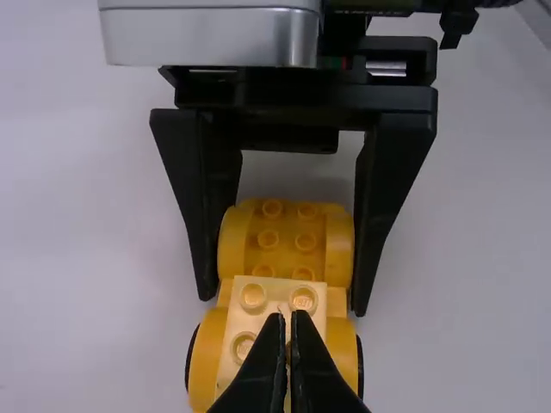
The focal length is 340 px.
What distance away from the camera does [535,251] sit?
0.543 ft

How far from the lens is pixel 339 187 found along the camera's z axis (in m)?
0.19

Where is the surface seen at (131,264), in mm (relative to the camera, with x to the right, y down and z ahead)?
(-75, 27, 166)

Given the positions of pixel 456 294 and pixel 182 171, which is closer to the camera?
pixel 182 171

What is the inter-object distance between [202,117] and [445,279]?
0.428 ft

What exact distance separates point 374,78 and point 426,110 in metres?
0.02

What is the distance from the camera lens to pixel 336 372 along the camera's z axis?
2.44 inches

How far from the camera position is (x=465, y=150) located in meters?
0.21

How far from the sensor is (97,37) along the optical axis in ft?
0.98

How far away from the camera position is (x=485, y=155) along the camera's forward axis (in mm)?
204

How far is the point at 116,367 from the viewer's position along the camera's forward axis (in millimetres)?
139

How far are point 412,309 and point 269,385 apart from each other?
11.1 cm

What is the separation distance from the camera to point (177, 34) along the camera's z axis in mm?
65

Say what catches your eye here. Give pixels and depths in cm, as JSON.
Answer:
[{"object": "pale yellow block", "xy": [277, 303], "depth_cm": 11.2}]

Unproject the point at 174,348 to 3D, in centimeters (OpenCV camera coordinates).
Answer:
(-4.6, 5.9, 14.3)

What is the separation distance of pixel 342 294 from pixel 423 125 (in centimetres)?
6.9

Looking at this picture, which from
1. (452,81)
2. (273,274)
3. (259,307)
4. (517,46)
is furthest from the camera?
(517,46)

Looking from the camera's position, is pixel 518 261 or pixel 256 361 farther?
pixel 518 261
